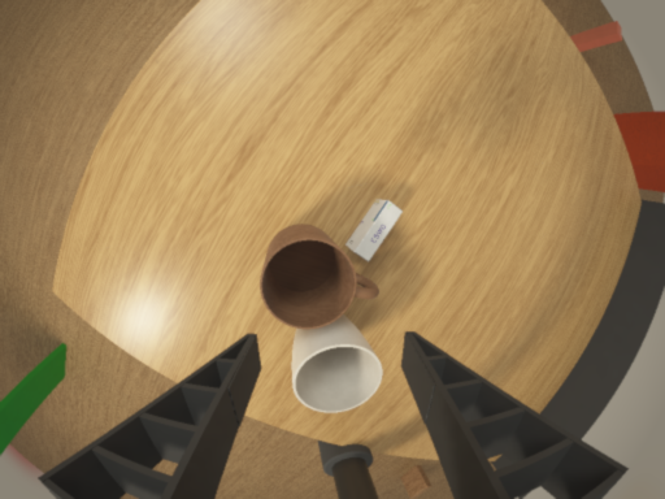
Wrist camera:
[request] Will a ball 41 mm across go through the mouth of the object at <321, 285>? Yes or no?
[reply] Yes.
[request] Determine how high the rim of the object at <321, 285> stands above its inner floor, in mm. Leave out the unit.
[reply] 82
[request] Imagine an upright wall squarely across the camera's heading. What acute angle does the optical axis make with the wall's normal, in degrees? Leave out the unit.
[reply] 74
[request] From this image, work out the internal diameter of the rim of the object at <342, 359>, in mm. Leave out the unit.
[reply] 75
